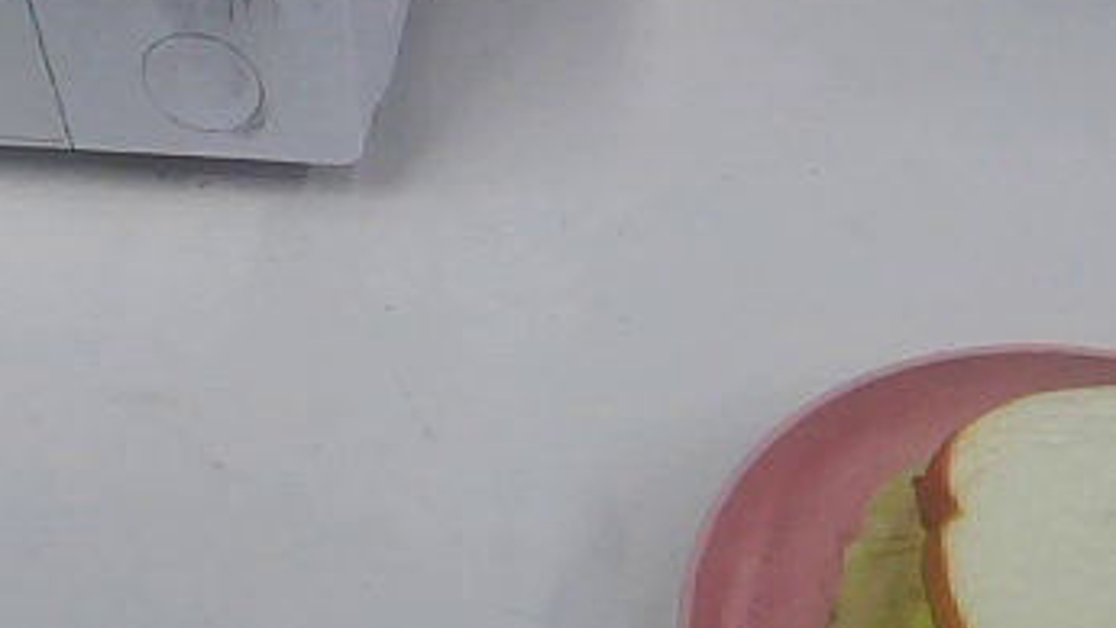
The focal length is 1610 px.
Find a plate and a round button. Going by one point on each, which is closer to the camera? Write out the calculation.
Plate: at (765, 571), depth: about 42.4 cm
Round button: at (205, 85), depth: about 49.4 cm
Comparison: 42.4 < 49.4
Closer: plate
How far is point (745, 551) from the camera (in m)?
0.424
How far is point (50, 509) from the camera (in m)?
0.447
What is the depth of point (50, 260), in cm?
51.0
